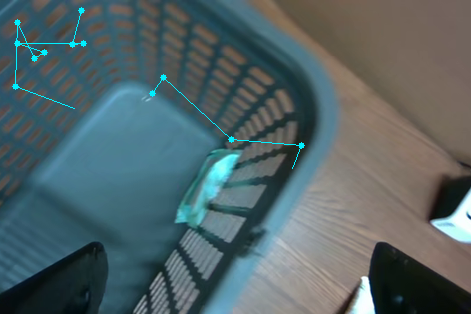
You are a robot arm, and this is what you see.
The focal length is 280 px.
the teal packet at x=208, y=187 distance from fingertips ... 311 millimetres.
